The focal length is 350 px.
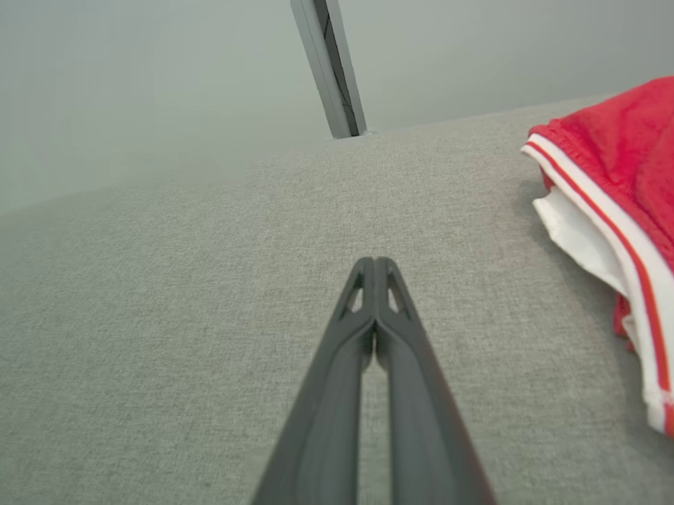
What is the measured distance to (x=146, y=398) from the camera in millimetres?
180

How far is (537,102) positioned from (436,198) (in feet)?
1.65

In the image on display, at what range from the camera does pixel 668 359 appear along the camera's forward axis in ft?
0.33

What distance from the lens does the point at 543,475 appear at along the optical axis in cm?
10.8

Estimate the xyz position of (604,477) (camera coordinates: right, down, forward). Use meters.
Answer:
(0.088, 0.075, 0.102)

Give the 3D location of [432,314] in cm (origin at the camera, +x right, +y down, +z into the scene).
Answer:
(4.6, 3.0, 16.4)

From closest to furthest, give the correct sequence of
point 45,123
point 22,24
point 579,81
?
point 579,81 → point 22,24 → point 45,123

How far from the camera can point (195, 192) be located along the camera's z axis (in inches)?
14.29

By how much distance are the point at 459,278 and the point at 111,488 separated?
0.602ft

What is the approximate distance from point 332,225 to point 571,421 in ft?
0.57

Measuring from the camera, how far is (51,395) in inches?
7.92

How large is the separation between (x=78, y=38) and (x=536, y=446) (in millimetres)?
859

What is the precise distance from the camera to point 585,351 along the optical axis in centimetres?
13.0

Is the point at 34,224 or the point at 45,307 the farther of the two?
the point at 34,224

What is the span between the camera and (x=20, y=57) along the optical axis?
0.67m

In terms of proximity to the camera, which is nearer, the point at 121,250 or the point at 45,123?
the point at 121,250

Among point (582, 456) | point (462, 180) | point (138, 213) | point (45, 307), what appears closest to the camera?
point (582, 456)

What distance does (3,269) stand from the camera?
0.36 meters

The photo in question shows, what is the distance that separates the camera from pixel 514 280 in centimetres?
16.4

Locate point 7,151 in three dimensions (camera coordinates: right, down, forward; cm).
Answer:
(-72.9, -22.4, 81.2)

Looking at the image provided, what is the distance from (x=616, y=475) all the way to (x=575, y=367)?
0.126 ft

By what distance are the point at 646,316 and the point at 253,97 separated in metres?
0.68

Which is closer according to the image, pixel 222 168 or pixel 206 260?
pixel 206 260
